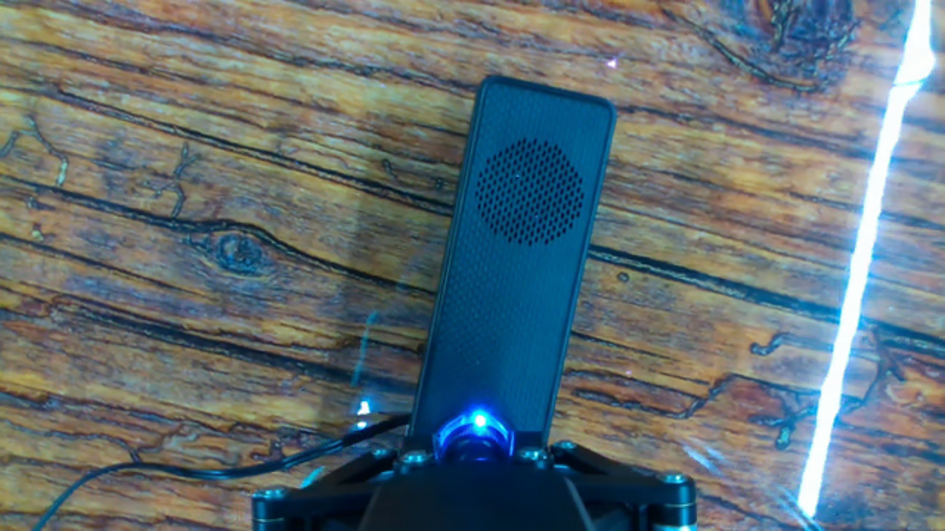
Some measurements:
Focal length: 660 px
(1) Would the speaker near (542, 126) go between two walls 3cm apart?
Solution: No.
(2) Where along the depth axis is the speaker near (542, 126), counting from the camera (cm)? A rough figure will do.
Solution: 27cm.
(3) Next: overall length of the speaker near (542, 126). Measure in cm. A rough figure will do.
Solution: 14cm.
